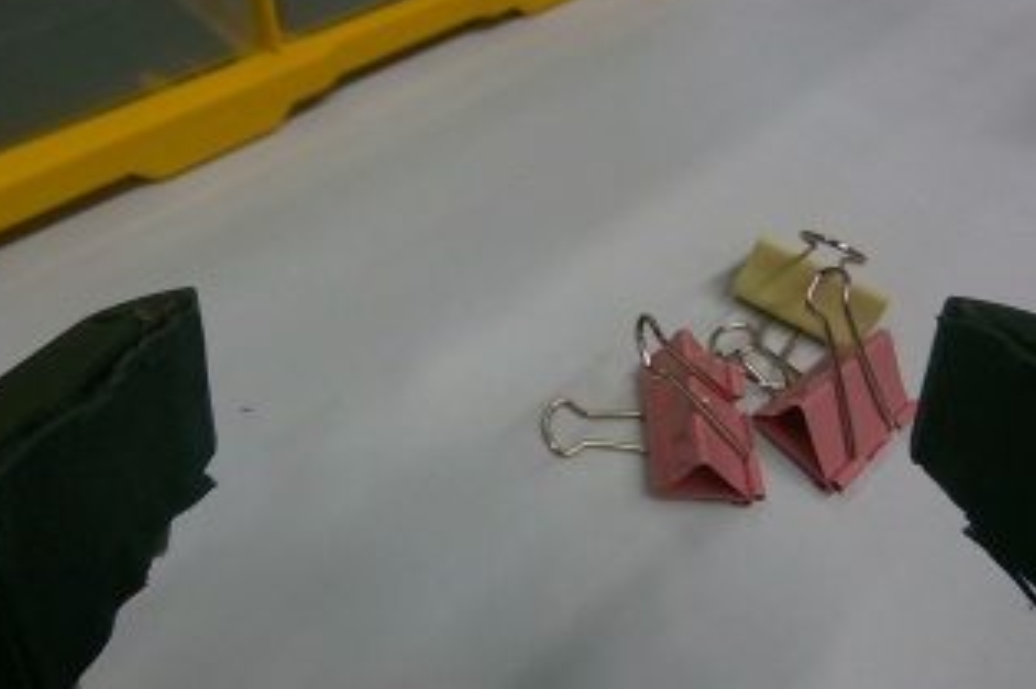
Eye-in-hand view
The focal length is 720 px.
- the pink clip at 826,420 depth (m): 0.186
- the pink clip at 826,420 - width (m): 0.041
